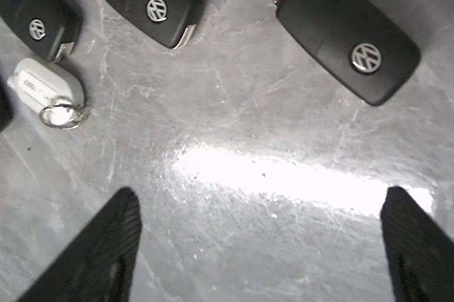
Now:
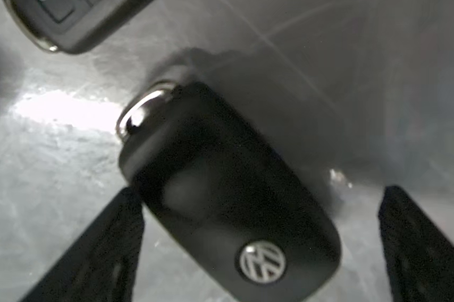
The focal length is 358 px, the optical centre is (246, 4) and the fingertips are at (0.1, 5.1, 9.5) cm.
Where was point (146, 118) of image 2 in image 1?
out of view
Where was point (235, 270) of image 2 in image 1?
[350, 66]
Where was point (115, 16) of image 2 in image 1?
out of view
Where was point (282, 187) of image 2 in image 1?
[370, 12]
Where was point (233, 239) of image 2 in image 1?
[345, 46]
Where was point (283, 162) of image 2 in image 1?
[374, 6]
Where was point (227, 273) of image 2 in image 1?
[345, 69]
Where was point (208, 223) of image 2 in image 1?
[327, 40]
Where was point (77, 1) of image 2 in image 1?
out of view
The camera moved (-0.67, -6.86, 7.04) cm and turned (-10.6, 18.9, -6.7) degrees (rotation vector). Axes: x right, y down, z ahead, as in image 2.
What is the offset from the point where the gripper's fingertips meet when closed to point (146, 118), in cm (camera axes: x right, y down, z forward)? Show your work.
Same point in image 1: out of view, so can't triangulate
Estimated depth ≈ 9.4 cm
Right of the camera ≈ -2.6 cm
Down from the camera ≈ 2.8 cm
From the fingertips = (right, down, depth) − fingertips = (-2.6, 2.8, 9.4) − (0.1, 5.1, 9.5) = (-2.7, -2.3, -0.1) cm
If I closed now, would that point be between the fingertips? no
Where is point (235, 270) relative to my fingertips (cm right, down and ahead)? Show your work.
Same point in image 1: (350, 66)
Lens distortion: small
With the camera's turn undone = (350, 66) rotated by (10.6, -18.9, 6.7) degrees = (225, 2)
Disparity in y = 2 − 270 = -268 px
Pixels from centre = 2 − 4 = -2 px
Depth = (focal length × move down − pixels from centre × move ahead) / disparity = (358 × (-6.86) − (-2) × 7.04) / (-268) = (-2455.88 − (-14.08)) / (-268) = -2441.8 / (-268) = 9.1 cm
Right of the camera ≈ -0.3 cm
Down from the camera ≈ 6.4 cm
From the fingertips = (right, down, depth) − fingertips = (-0.3, 6.4, 9.1) − (0.1, 5.1, 9.5) = (-0.4, 1.3, -0.4) cm
If I closed now, would that point be between the fingertips? maybe
